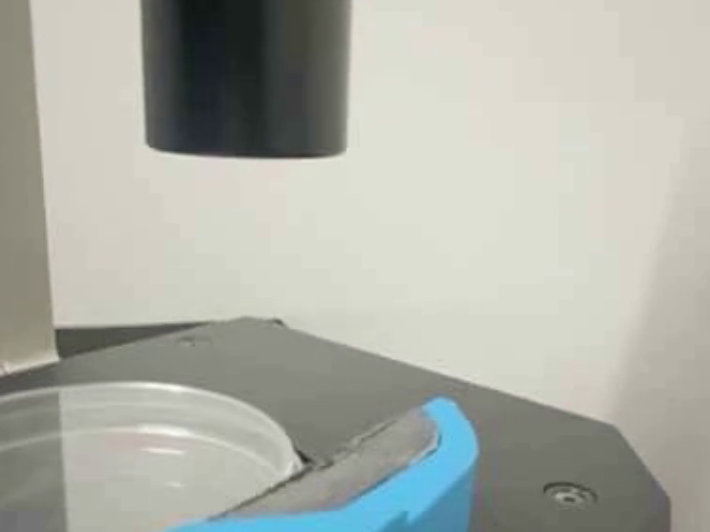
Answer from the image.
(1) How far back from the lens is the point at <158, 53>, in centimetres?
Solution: Around 18.2 centimetres.
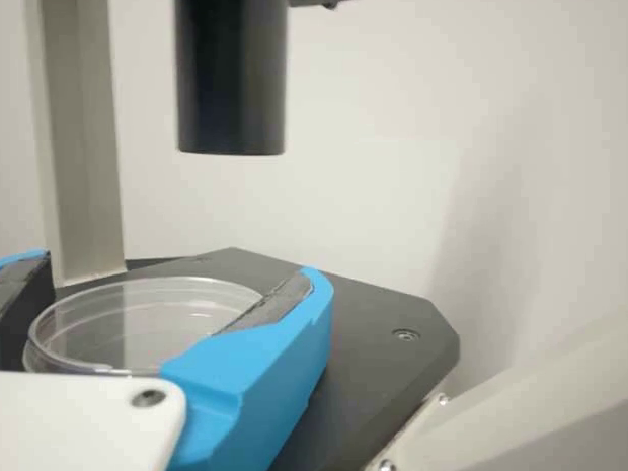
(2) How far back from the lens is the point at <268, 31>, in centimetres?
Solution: Around 17.1 centimetres.
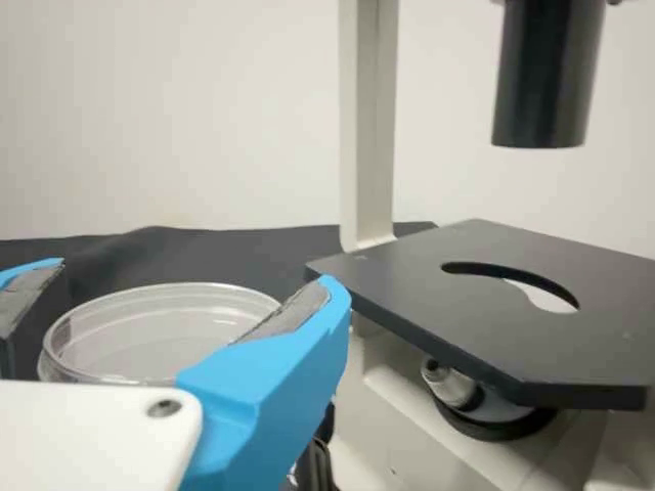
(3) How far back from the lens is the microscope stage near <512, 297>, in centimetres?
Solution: Around 24.3 centimetres.
